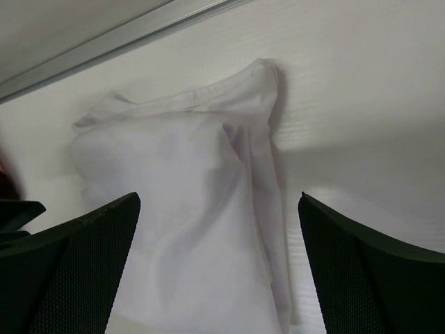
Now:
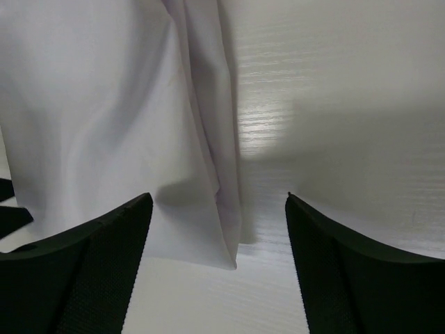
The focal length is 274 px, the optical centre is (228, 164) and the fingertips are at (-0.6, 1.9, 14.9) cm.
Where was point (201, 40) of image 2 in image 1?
[261, 175]
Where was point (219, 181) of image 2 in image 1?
[273, 274]
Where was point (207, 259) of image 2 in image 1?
out of view
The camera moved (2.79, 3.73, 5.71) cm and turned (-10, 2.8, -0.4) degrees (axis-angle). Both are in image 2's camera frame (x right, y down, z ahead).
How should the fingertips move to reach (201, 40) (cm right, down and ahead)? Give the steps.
Match in image 1: (261, 175)
Lens distortion: small
Without the rotation = (261, 175) rotated by (10, -2.8, 0.4) degrees = (248, 127)
Shift in y = 127 - 40 = 87 px
Pixels from centre = 127 - 164 = -37 px
Depth = (focal length · move down - pixels from centre · move ahead) / shift = (274 · 3.73 - (-37) · 5.71) / 87 = (1022.02 - (-211.27)) / 87 = 1233.29 / 87 = 14.2 cm
Right of the camera = (x - centre x) · depth / focal length = (201 - 228) · 14.2 / 274 = -1.4 cm
Down from the camera = (y - centre y) · depth / focal length = (40 - 164) · 14.2 / 274 = -6.4 cm
Offset = (right, down, depth) - fingertips = (-1.4, -6.4, 14.2) - (-0.6, 1.9, 14.9) = (-0.8, -8.3, -0.7) cm
Between the fingers? no
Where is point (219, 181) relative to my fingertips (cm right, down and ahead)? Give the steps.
Match in image 1: (273, 274)
Lens distortion: small
Without the rotation = (273, 274) rotated by (10, -2.8, 0.4) degrees = (257, 221)
Shift in y = 221 - 181 = 40 px
Pixels from centre = 221 - 164 = 57 px
Depth = (focal length · move down - pixels from centre · move ahead) / shift = (274 · 3.73 - 57 · 5.71) / 40 = (1022.02 - 325.47) / 40 = 696.55 / 40 = 17.4 cm
Right of the camera = (x - centre x) · depth / focal length = (219 - 228) · 17.4 / 274 = -0.6 cm
Down from the camera = (y - centre y) · depth / focal length = (181 - 164) · 17.4 / 274 = 1.1 cm
Offset = (right, down, depth) - fingertips = (-0.6, 1.1, 17.4) - (-0.6, 1.9, 14.9) = (0.0, -0.8, 2.5) cm
Between the fingers? no
